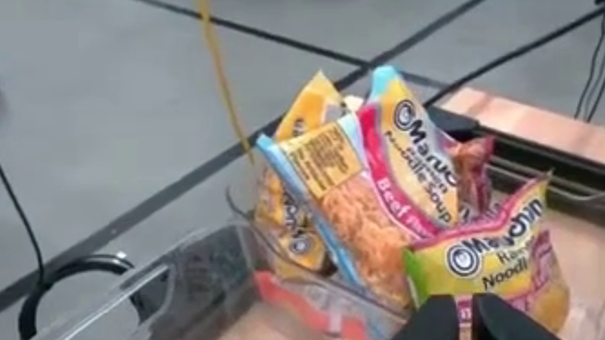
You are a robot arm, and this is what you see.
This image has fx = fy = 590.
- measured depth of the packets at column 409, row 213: 0.3 m
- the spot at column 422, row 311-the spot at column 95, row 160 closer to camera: the spot at column 422, row 311
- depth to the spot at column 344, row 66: 2.8 m
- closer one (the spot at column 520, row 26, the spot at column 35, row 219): the spot at column 35, row 219
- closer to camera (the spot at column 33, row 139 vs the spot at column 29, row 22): the spot at column 33, row 139
